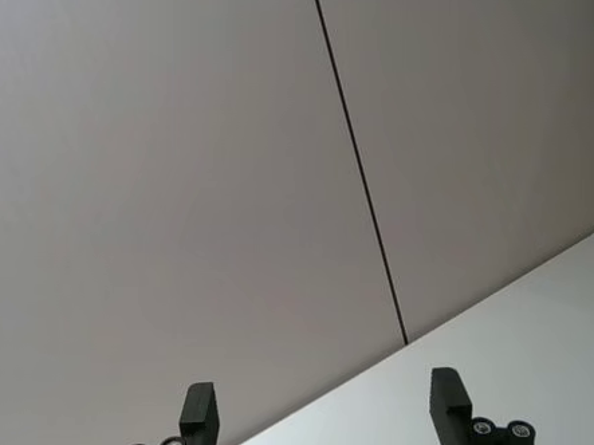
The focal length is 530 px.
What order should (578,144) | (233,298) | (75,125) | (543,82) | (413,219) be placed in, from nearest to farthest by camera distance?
(75,125) → (233,298) → (413,219) → (543,82) → (578,144)

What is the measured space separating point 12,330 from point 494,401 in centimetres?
42.4

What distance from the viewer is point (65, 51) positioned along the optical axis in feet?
1.356

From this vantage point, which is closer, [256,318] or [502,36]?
[256,318]

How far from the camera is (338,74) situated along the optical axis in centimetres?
52.3

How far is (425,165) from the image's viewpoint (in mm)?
588

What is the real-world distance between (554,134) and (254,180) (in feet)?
1.345

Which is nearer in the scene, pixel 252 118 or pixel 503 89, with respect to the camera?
pixel 252 118

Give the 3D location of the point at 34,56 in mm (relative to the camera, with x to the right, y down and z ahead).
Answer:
(-203, -128, 404)

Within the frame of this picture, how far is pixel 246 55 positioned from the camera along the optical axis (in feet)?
1.571

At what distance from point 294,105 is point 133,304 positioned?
237 mm

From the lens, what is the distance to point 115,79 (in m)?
0.433

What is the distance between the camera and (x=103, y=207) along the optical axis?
1.460 feet

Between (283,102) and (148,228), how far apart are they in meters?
0.172

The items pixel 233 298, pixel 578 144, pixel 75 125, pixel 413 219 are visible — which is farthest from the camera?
pixel 578 144

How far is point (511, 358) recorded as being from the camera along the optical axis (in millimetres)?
533

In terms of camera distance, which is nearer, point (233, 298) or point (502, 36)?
point (233, 298)

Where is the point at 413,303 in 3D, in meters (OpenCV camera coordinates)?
(0.135, 0.094, 0.614)

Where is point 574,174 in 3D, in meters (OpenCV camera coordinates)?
(0.369, -0.063, 0.697)

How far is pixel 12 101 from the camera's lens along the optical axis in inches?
15.85

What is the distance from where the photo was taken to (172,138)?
46.2cm

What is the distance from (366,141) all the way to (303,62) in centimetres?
10.6

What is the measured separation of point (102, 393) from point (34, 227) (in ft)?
0.523
